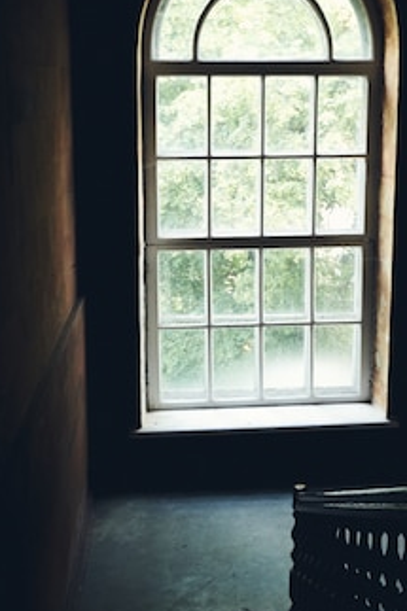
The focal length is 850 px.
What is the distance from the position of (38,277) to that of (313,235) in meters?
2.22

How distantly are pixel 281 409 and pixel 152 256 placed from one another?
127 centimetres

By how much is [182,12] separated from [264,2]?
49 cm

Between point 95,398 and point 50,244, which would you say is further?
point 95,398

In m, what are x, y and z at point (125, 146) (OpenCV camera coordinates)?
(-0.45, -0.92, 4.87)

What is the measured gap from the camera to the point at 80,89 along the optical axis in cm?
477

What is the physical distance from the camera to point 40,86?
3577mm

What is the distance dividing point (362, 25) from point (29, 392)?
10.3 feet

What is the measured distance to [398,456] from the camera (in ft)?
17.4

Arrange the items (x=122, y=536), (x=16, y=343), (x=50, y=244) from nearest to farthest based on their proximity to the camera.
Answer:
(x=16, y=343)
(x=50, y=244)
(x=122, y=536)

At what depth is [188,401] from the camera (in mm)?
5452

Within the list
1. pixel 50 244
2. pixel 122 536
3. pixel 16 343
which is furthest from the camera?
pixel 122 536

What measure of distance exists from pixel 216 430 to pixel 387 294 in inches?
52.4

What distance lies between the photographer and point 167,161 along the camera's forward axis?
5.07m

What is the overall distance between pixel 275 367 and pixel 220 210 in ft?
3.51

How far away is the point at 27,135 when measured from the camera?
10.6ft

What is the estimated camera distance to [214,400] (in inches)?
214

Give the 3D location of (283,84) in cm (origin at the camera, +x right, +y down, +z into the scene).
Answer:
(48, -133, 499)

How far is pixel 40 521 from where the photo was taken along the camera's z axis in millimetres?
3317

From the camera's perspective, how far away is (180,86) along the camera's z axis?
498 cm

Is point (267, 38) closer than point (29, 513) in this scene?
No

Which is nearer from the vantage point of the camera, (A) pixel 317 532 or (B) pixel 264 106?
(A) pixel 317 532

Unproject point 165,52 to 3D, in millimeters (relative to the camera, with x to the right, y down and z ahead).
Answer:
(-226, -1502, 4941)
